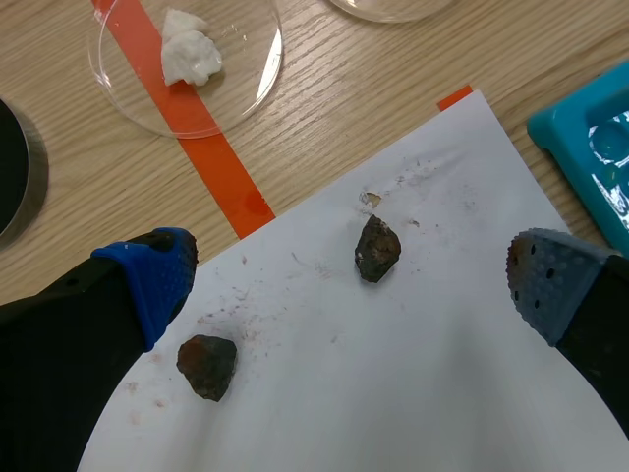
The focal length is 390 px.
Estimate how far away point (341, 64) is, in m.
0.189
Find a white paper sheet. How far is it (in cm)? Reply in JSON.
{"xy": [416, 371], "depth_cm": 18.0}
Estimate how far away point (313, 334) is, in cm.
18.1
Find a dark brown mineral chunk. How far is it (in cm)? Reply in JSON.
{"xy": [378, 248], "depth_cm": 16.3}
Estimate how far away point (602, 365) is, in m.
0.076
